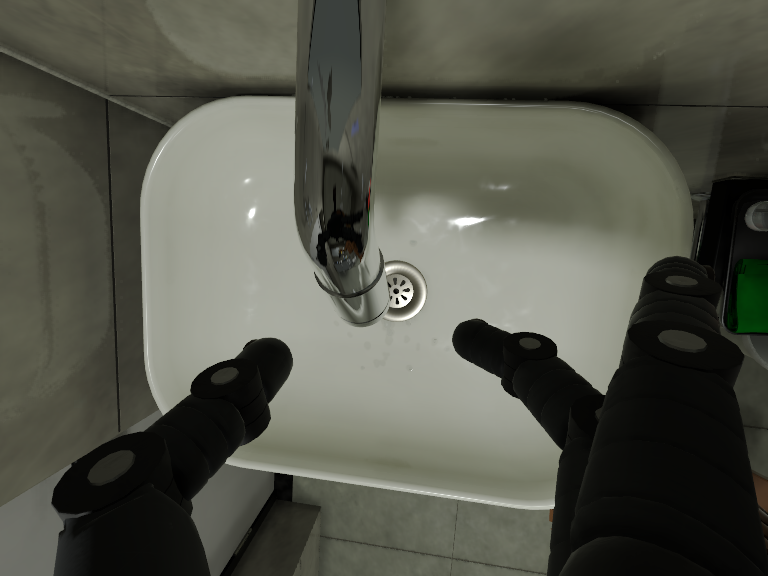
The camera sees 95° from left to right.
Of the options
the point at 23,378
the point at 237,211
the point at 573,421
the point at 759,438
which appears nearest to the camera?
the point at 573,421

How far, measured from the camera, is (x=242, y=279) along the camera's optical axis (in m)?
0.423

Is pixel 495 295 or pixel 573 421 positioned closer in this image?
pixel 573 421

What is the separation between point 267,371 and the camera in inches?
4.55

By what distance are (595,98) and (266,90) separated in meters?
0.280

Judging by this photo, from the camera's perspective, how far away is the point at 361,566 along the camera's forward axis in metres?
1.373

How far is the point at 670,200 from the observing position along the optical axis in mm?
284

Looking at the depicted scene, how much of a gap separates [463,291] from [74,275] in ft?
1.291

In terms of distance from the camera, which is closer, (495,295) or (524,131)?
(524,131)

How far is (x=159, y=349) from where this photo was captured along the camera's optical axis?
0.363 metres

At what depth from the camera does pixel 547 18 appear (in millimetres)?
193

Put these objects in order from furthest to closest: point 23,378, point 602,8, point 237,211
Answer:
point 237,211, point 23,378, point 602,8

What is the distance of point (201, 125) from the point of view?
327 millimetres

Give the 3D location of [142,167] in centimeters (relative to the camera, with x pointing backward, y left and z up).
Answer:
(-40.4, 27.7, 13.8)

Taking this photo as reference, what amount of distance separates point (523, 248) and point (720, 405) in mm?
355

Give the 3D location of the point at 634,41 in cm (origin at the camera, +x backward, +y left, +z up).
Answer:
(-20.8, -14.8, 14.6)

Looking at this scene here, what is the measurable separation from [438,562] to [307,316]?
54.16 inches

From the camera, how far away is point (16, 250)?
0.941 ft

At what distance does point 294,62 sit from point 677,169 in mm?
303

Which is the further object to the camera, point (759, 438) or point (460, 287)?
point (759, 438)

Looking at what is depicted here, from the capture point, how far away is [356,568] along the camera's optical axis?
1.377 meters

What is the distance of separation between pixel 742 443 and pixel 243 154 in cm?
41.4

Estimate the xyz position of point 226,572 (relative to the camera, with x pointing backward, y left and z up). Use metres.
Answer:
(-1.038, 0.464, -0.838)
